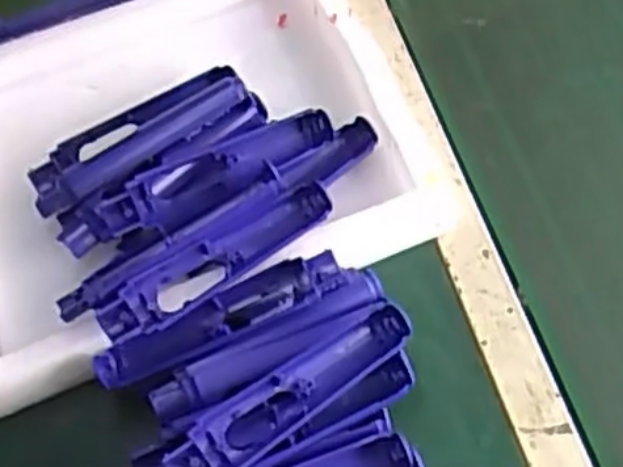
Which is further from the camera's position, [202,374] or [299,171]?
[299,171]

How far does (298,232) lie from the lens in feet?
2.087

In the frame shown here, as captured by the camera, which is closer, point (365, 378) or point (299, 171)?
point (365, 378)

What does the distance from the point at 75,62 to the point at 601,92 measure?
0.438m

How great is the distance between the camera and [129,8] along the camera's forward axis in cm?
78.7

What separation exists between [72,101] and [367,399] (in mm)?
367

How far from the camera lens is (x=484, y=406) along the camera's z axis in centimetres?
60.8

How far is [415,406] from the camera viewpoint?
2.029 feet

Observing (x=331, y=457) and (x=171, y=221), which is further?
(x=171, y=221)

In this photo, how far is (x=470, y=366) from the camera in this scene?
24.67 inches

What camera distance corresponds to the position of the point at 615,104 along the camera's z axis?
2.410 ft

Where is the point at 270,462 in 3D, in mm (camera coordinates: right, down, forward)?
(-25, 142, 567)

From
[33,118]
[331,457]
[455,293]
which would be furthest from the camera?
[33,118]

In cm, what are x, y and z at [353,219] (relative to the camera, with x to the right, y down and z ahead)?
(3.0, -1.0, 64.8)

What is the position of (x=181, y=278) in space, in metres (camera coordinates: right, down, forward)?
(-0.090, 0.032, 0.641)

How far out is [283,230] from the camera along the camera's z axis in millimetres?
651

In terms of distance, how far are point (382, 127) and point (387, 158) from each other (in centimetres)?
2.8

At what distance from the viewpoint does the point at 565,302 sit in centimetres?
65.4

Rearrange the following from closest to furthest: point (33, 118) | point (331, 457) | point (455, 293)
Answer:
point (331, 457) → point (455, 293) → point (33, 118)

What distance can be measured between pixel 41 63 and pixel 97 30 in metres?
0.054

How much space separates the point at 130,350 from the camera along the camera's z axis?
626 millimetres

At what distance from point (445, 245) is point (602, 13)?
276 mm

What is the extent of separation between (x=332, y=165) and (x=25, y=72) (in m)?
0.280
